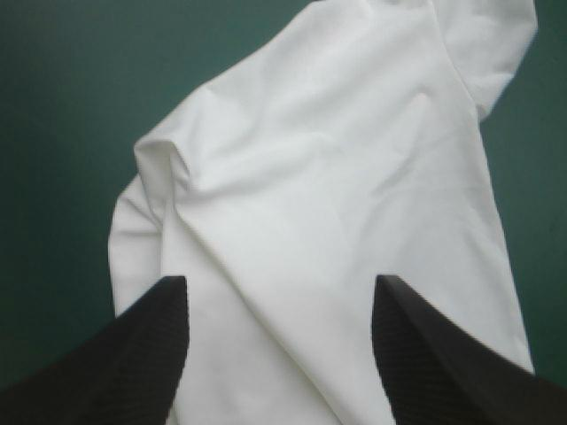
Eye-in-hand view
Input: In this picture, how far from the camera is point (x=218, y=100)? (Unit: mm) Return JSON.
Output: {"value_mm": 339}
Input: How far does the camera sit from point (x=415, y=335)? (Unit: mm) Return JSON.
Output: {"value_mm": 89}
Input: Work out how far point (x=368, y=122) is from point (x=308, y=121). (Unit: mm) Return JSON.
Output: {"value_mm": 53}
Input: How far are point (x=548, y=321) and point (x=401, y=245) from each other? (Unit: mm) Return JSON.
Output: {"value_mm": 135}
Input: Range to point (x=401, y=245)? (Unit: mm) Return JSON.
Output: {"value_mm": 339}
